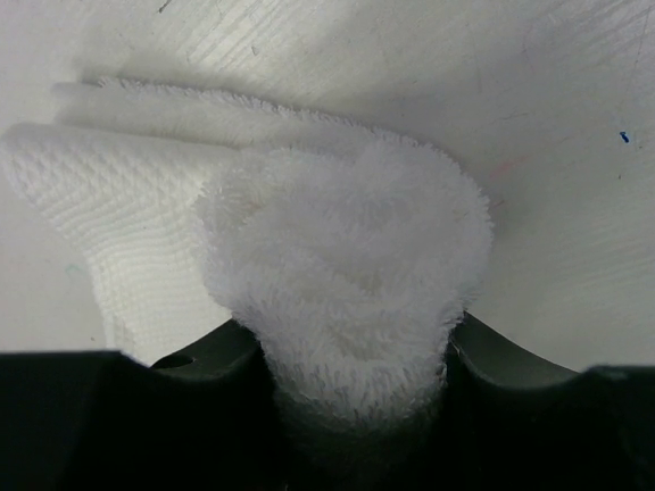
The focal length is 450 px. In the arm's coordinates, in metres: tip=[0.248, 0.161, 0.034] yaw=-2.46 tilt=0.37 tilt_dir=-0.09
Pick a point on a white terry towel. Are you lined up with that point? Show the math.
White terry towel: pixel (337, 234)
Spot straight below the gripper: (378, 232)
Gap right in the picture ≈ -0.001 m
Gap up in the picture ≈ 0.029 m
Picture right, in the arm's axes = (cos(yaw), sin(yaw)) = (cos(-2.46), sin(-2.46)) = (-0.777, -0.630)
Picture up, in the arm's axes = (-sin(yaw), cos(yaw)) = (0.630, -0.777)
Move = gap right * picture right + gap up * picture up = -0.001 * (-0.777, -0.630) + 0.029 * (0.630, -0.777) = (0.019, -0.022) m
New position = tip + move = (0.248, 0.161) + (0.019, -0.022) = (0.267, 0.139) m
Distance to move = sqrt(0.019^2 + (-0.022)^2) = 0.029 m
Lined up (within 0.02 m)? 0.029 >= 0.02, so no
